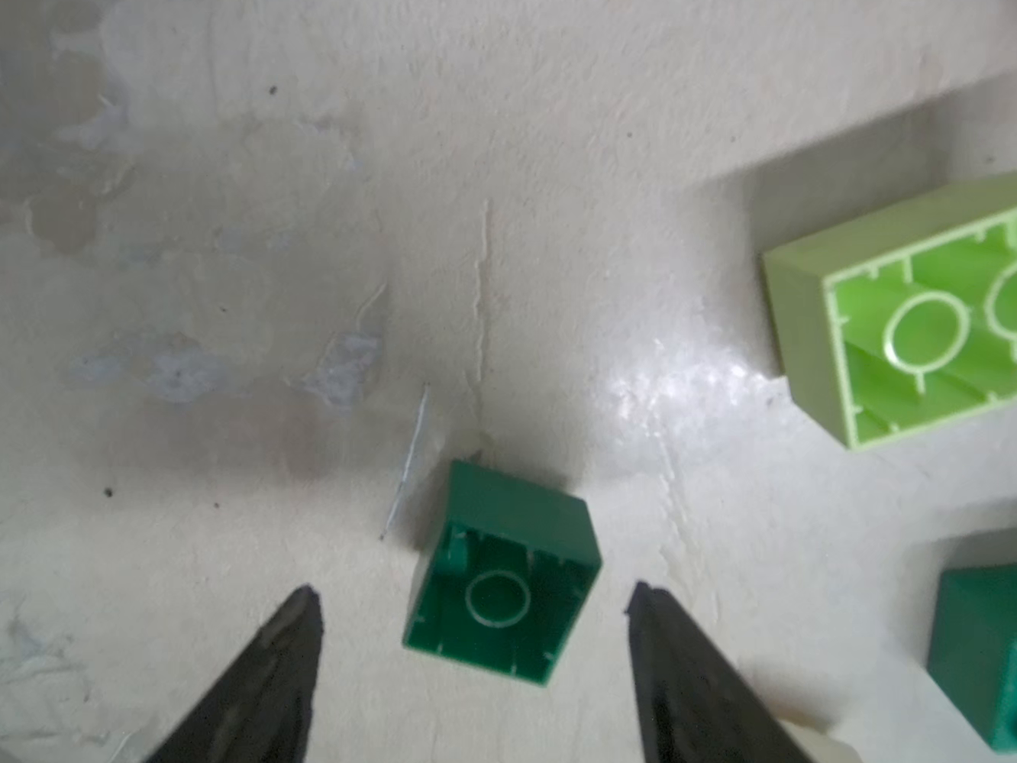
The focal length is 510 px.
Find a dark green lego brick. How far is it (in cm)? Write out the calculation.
Pixel: (518, 558)
Edges: (432, 553), (585, 596)
Span in the image = sqrt((585 - 432)**2 + (596 - 553)**2) = 159 px
True span ~ 3.0 cm
Depth = focal length * true span / span in the image = 510 * 3.0 / 159 = 9.6 cm
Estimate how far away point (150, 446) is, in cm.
11.1
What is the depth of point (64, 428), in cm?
11.0
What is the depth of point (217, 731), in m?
0.063
